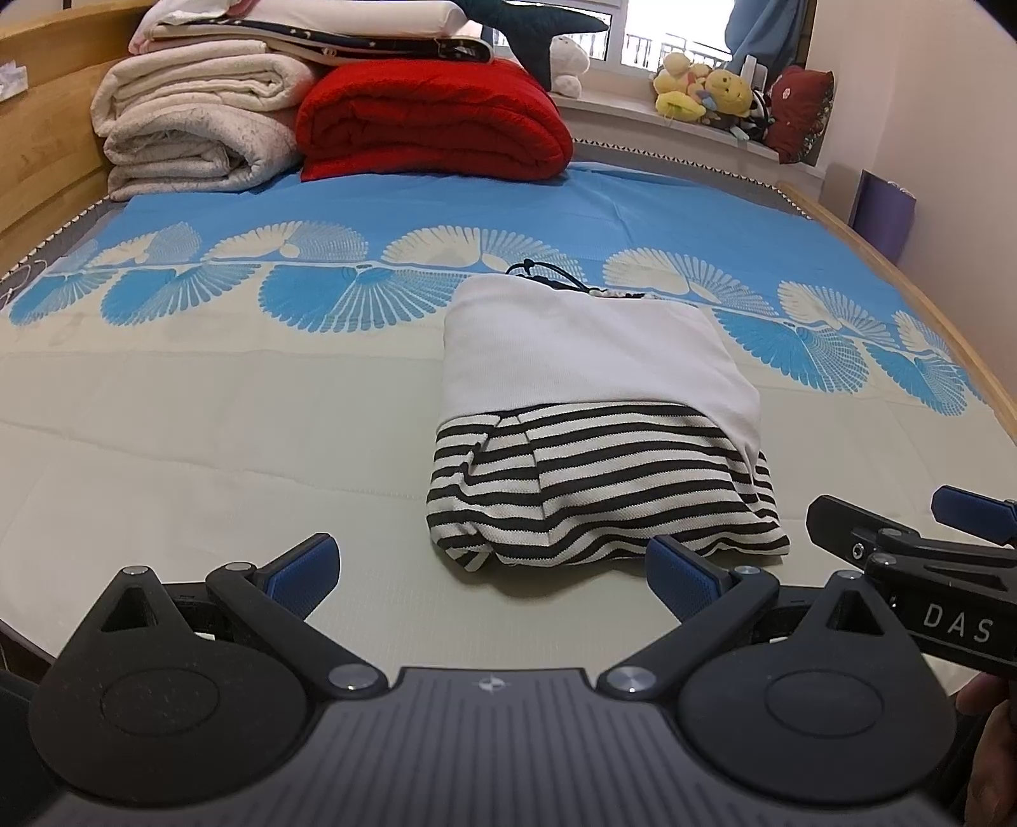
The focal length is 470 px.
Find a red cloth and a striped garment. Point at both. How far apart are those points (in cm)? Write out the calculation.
Red cloth: pixel (375, 116), depth ≈ 76.6 cm
Striped garment: pixel (548, 483), depth ≈ 26.8 cm
Offset across the image ≈ 69.3 cm
Depth offset = 76.6 - 26.8 = 49.8 cm
Straight-line distance = sqrt(offset across the image^2 + depth offset^2) = sqrt(69.3^2 + 49.8^2) = 85.3 cm
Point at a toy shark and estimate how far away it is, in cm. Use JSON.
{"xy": [527, 27], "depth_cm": 78.9}
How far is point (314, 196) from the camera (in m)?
0.780
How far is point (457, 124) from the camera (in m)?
0.797
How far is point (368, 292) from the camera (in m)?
0.535
